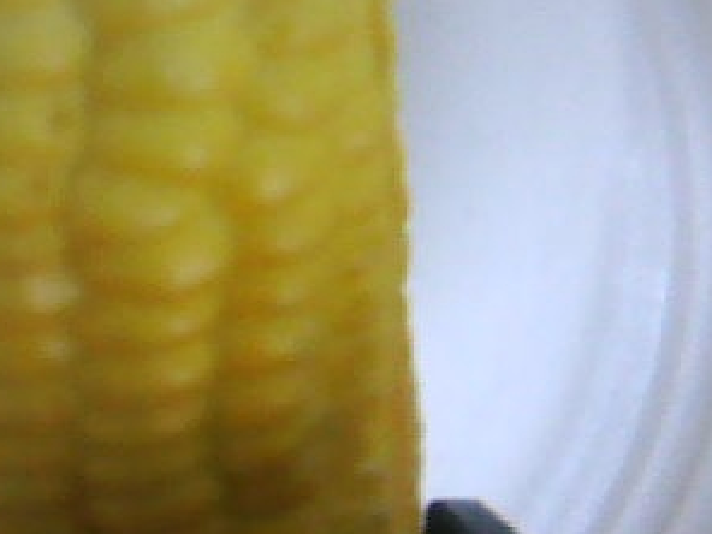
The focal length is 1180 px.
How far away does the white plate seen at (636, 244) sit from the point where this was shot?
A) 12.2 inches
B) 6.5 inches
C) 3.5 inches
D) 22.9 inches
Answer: B
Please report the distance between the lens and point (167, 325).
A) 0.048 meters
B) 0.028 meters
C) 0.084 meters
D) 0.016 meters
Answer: C
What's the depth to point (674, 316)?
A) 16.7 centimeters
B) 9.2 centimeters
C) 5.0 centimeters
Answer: A
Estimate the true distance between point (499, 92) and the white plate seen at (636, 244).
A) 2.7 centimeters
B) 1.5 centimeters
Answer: A
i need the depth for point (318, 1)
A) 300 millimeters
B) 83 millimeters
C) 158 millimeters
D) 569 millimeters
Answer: B
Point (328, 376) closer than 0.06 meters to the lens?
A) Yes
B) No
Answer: B
